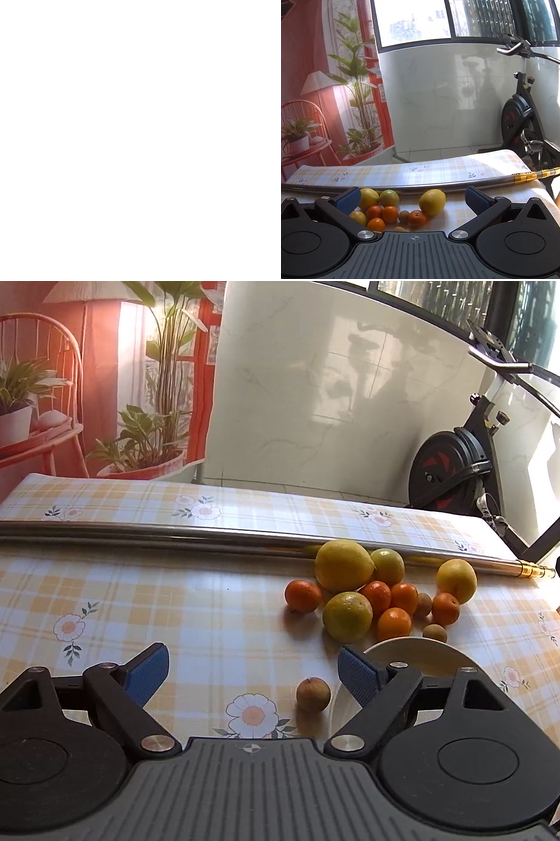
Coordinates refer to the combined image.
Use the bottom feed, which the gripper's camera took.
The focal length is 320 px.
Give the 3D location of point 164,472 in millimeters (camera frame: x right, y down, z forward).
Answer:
(-387, -301, 1012)

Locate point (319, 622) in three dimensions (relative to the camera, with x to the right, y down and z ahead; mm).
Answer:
(38, 59, 303)

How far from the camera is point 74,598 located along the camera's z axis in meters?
0.258

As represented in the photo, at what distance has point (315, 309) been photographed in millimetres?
983

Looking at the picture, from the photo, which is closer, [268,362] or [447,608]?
[447,608]

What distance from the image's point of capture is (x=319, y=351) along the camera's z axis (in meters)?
1.110

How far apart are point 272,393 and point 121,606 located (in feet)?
3.943

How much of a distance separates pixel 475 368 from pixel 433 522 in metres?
1.272

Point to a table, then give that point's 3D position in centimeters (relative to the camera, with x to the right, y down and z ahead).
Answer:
(156, 591), at (-11.7, 2.9, 28.9)

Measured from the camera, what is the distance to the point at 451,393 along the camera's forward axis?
1248mm

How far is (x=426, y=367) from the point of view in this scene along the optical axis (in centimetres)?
117.3

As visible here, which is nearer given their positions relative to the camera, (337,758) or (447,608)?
(337,758)

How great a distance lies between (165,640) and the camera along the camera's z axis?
0.252 m

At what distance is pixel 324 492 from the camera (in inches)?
60.75

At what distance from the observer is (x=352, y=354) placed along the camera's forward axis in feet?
3.706

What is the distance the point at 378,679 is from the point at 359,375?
1414 mm

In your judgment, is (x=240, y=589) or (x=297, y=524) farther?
(x=297, y=524)

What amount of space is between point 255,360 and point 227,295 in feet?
1.002
